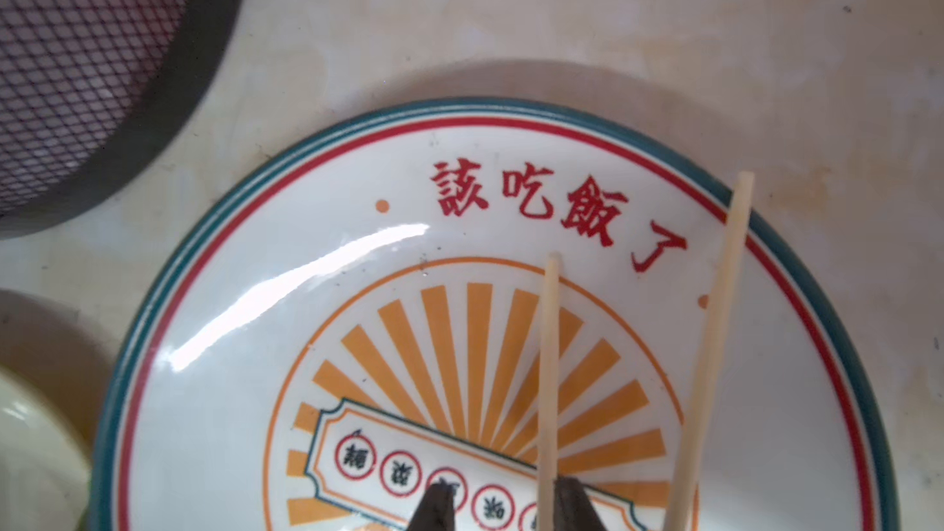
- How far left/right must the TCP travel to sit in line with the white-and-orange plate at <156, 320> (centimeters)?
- left: 9.3 centimeters
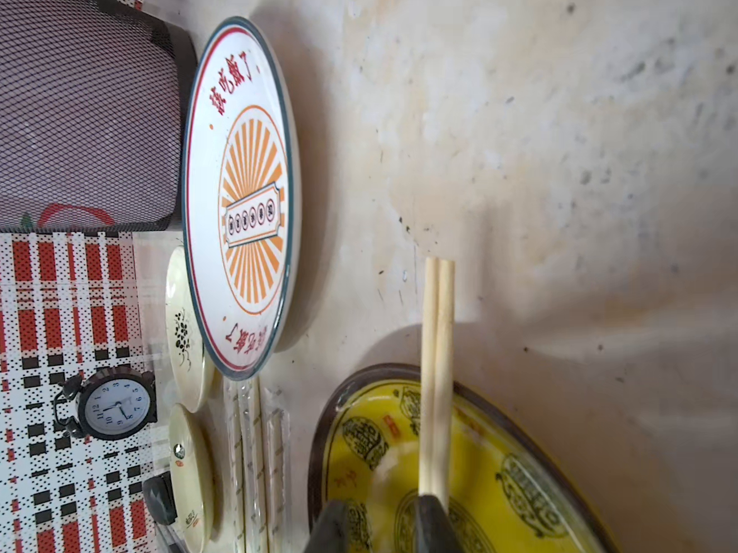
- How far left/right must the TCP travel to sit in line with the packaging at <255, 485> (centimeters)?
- left: 9.6 centimeters
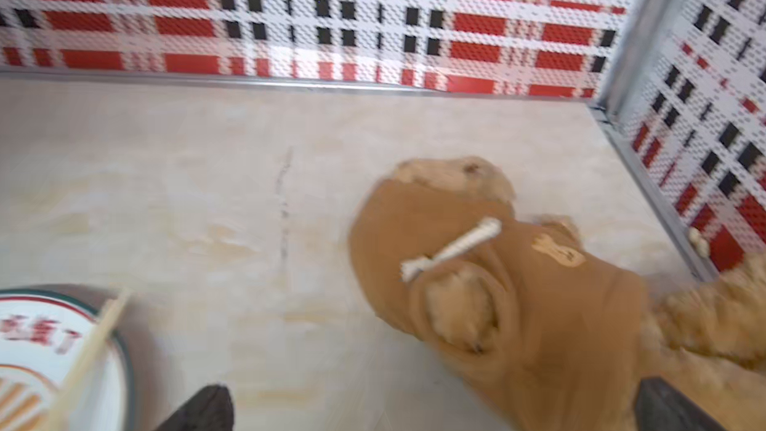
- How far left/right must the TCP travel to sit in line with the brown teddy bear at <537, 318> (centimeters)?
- right: 5.2 centimeters
